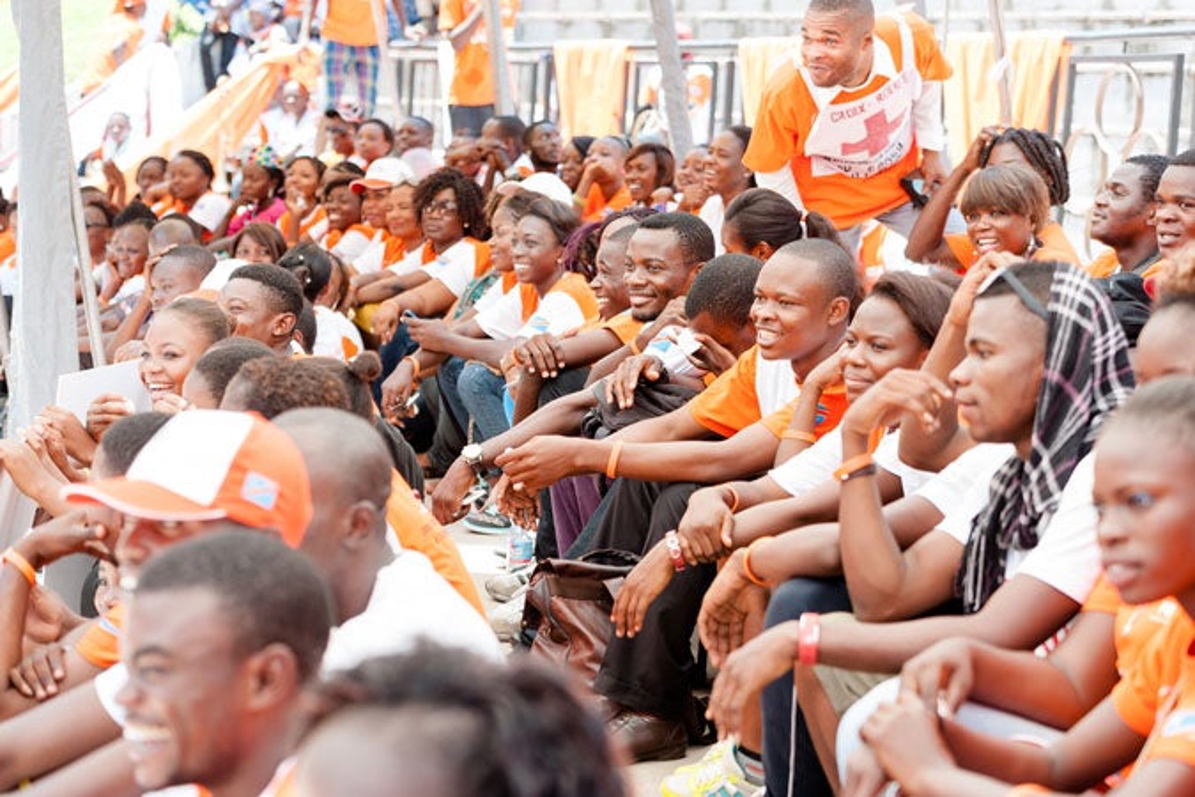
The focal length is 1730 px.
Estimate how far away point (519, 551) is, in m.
6.031
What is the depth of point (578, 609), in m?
4.434
